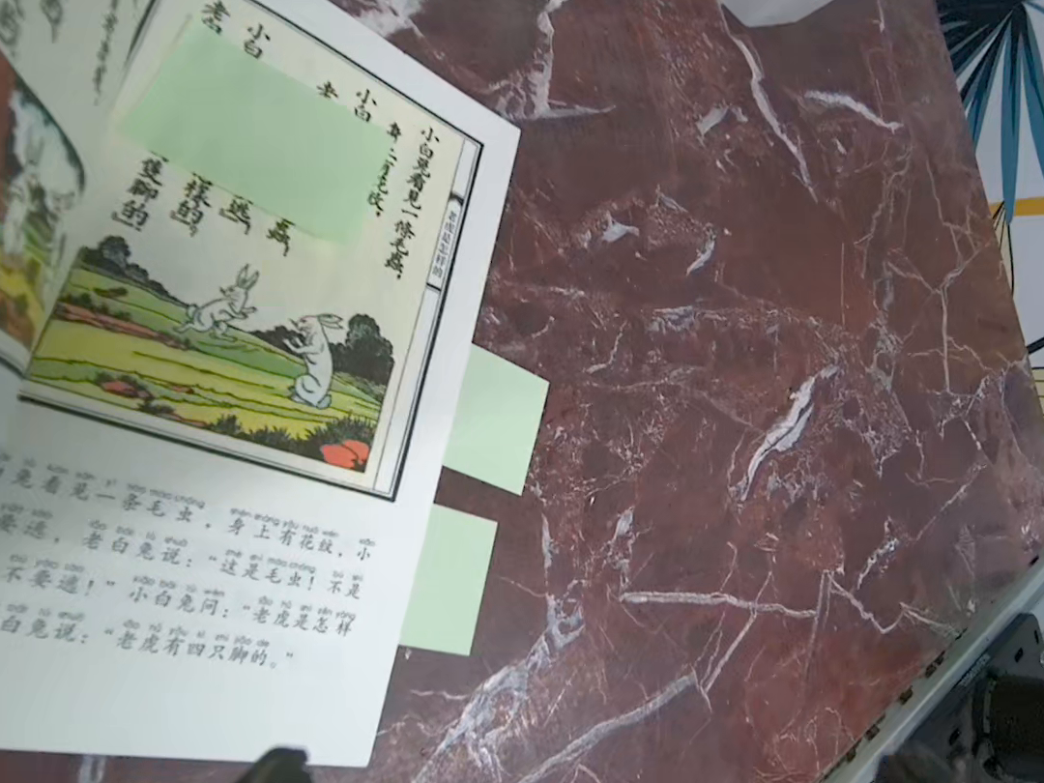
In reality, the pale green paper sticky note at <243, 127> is 5.0 centimetres wide.
